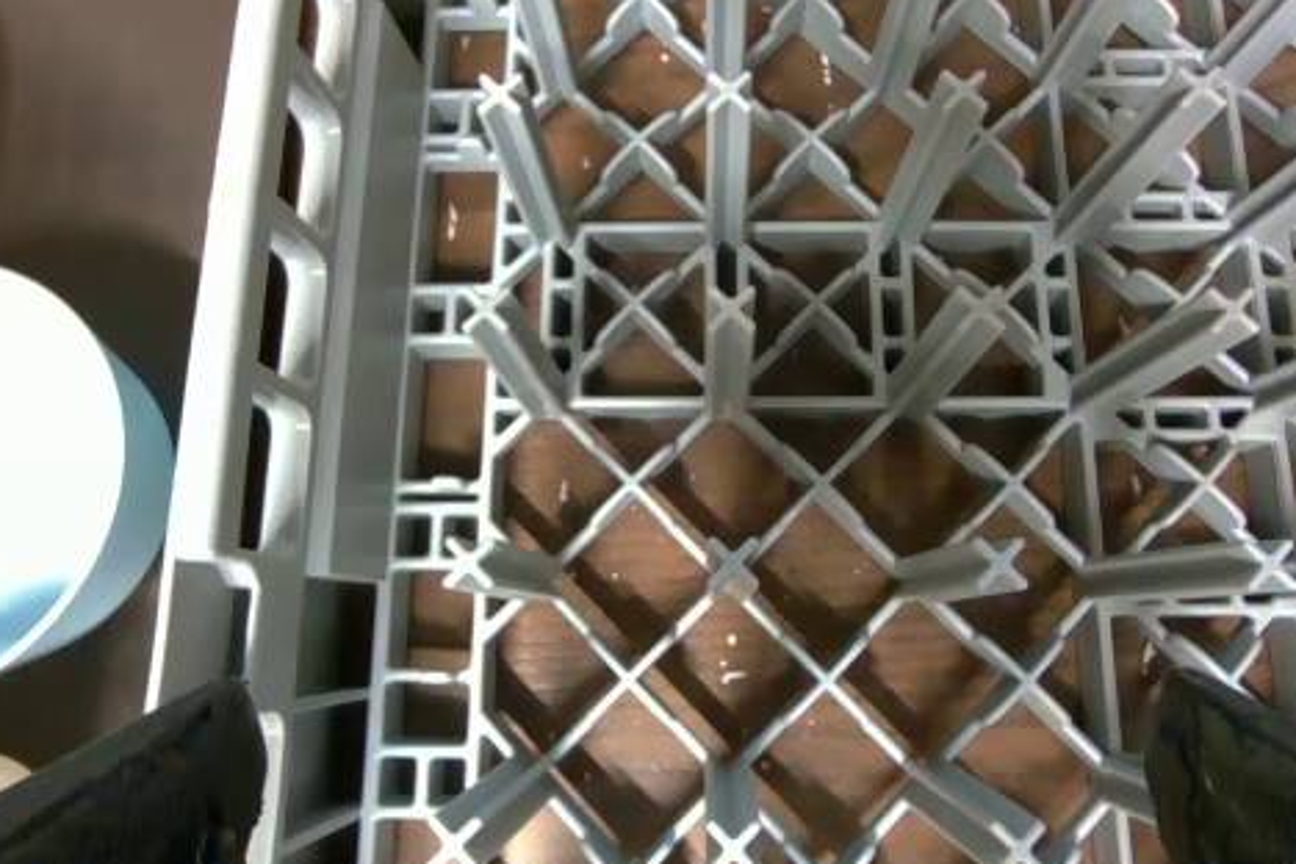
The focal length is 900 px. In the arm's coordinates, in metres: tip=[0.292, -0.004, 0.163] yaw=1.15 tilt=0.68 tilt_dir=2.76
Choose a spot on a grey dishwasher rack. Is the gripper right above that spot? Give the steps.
Grey dishwasher rack: at (920, 347)
Where the gripper would land: (706, 695)
Error right in the image ≈ 0.054 m
Error up in the image ≈ 0.085 m
Image right, in the arm's axes = (cos(yaw), sin(yaw)) = (cos(1.15), sin(1.15)) = (0.408, 0.913)
Image up, in the arm's axes = (-sin(yaw), cos(yaw)) = (-0.913, 0.408)
Move = error right × image right + error up × image up = 0.054 × (0.408, 0.913) + 0.085 × (-0.913, 0.408) = (-0.056, 0.084) m
New position = tip + move = (0.292, -0.004) + (-0.056, 0.084) = (0.236, 0.080) m
Length of the move = √((-0.056)² + 0.084²) = 0.101 m
Lined up (within 0.02 m)? 0.101 ≥ 0.02, so no
